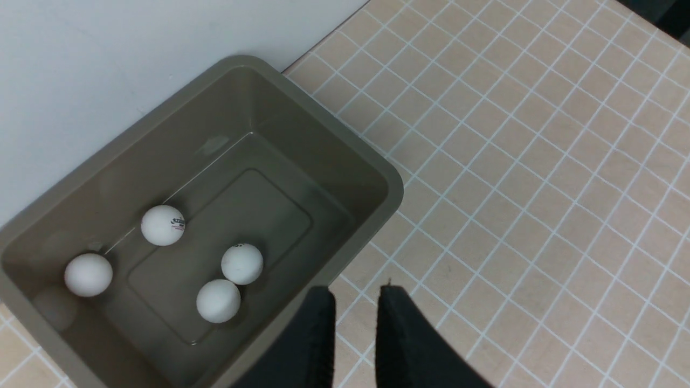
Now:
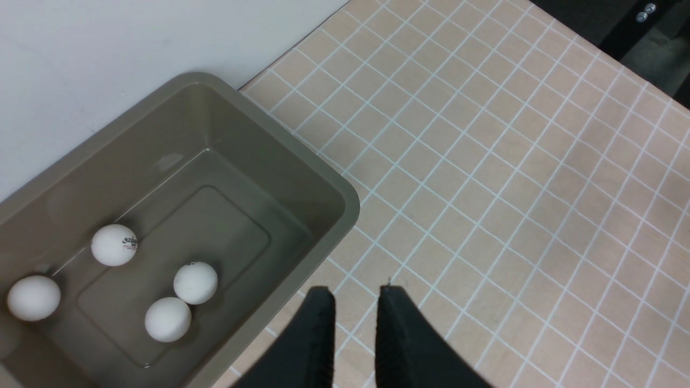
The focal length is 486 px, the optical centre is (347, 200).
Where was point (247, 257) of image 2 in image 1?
[290, 239]
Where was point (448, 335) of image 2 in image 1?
[492, 322]
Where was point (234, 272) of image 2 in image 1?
[277, 254]
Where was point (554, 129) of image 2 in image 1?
[606, 112]
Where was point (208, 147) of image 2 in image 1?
[252, 131]
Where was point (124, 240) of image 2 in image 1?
[172, 221]
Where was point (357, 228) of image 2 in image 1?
[399, 213]
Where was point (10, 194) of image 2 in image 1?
[66, 175]
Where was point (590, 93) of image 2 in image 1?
[645, 74]
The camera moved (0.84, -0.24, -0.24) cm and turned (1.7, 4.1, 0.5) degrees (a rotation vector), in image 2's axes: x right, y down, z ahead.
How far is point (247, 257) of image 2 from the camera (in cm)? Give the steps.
Same point in image 1: (290, 239)
Lens distortion: small
With the camera's turn undone = (290, 239) rotated by (-1.7, -4.1, -0.5) degrees = (255, 255)
Shift in x = 255 - 247 = 8 px, too small to triangulate
Estimated depth: about 50.5 cm
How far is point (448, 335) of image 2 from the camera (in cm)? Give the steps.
Same point in image 1: (492, 322)
Lens distortion: small
With the camera's turn undone = (492, 322) rotated by (-1.7, -4.1, -0.5) degrees = (457, 334)
Shift in x = 457 - 448 = 9 px, too small to triangulate
Estimated depth: about 49.9 cm
